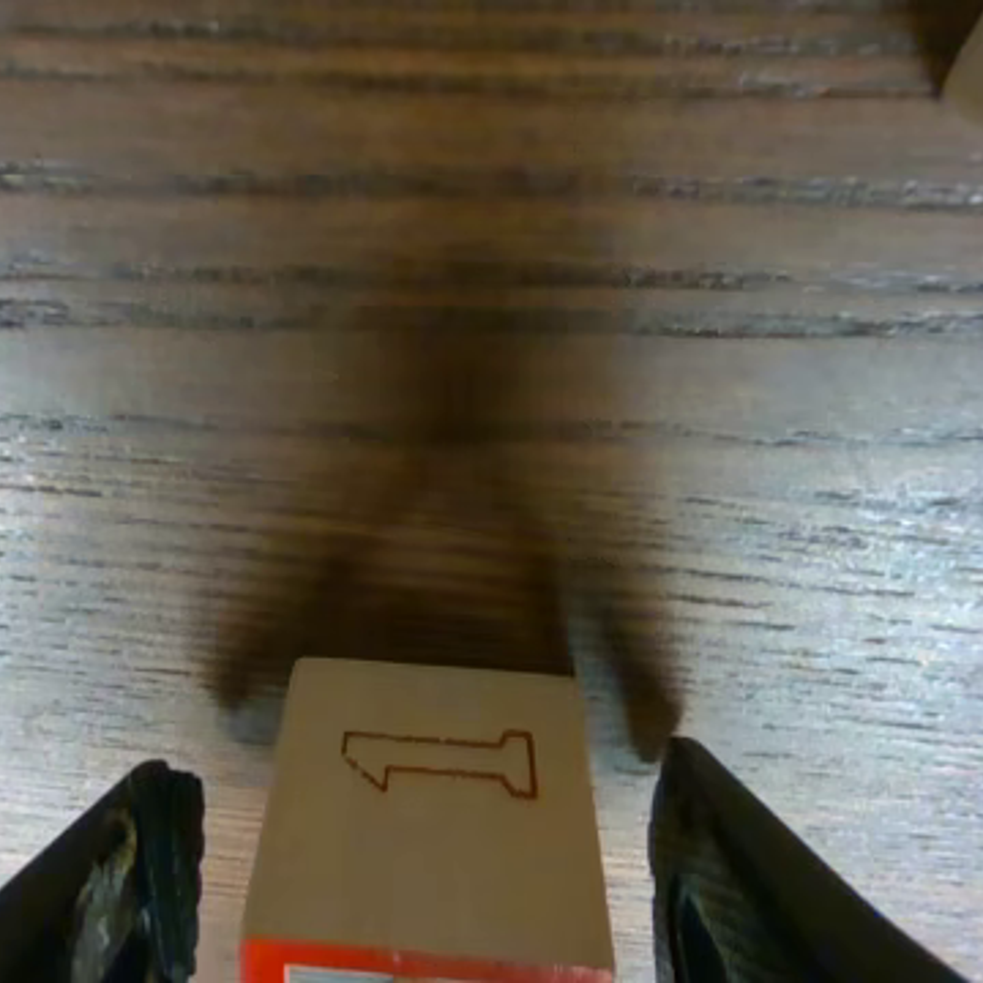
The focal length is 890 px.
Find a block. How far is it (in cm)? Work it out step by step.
Position in the image: (427, 861)
Edges: (266, 820), (593, 820)
Size in the image = 593 - 266 = 327 px
Actual size ≈ 2.9 cm
Distance = focal length * actual size / size in the image = 890 * 2.9 / 327 = 7.9 cm
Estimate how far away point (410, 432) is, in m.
0.076
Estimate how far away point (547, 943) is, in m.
0.069
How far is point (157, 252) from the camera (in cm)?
6.8
